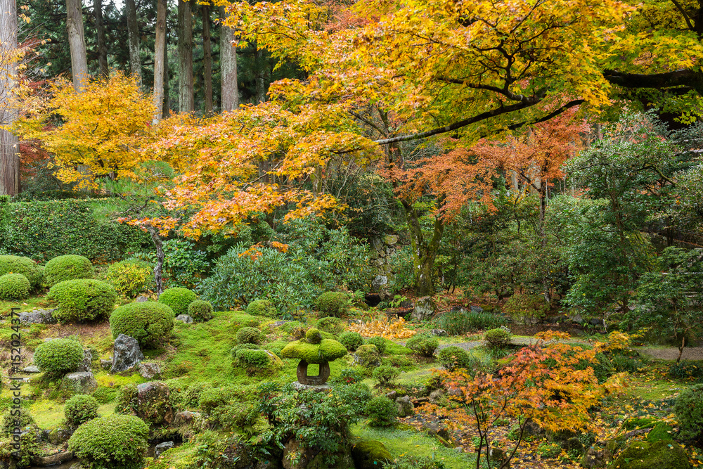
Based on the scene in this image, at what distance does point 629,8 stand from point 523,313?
26.8 ft

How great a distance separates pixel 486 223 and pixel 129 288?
9.12m

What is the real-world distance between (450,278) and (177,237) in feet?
25.1

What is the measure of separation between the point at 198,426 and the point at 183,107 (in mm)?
13849

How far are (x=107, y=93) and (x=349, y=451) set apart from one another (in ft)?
32.4

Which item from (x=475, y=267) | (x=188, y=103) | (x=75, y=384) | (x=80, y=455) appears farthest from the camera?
(x=188, y=103)

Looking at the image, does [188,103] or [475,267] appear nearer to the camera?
[475,267]

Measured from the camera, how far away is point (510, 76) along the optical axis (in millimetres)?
4242

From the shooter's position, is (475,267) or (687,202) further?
(475,267)

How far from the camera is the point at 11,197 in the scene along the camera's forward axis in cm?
1189

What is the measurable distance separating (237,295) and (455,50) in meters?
7.19

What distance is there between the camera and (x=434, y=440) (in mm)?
4746

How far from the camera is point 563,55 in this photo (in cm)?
409

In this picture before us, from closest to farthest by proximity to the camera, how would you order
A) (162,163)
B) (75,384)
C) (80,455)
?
(80,455) → (75,384) → (162,163)

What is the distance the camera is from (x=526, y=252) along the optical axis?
1052 centimetres

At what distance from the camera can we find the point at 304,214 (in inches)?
244

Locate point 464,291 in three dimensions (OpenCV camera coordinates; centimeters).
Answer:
(316, 159, 1170)

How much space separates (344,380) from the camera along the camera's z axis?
613 centimetres

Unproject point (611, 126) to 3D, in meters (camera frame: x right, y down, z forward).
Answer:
(4.05, -1.69, 6.52)

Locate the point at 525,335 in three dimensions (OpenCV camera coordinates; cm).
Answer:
(405, 234, 973)

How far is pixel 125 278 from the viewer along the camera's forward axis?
897 cm

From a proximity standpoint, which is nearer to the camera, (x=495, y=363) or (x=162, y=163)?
(x=495, y=363)

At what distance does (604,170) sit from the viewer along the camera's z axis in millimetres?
7734
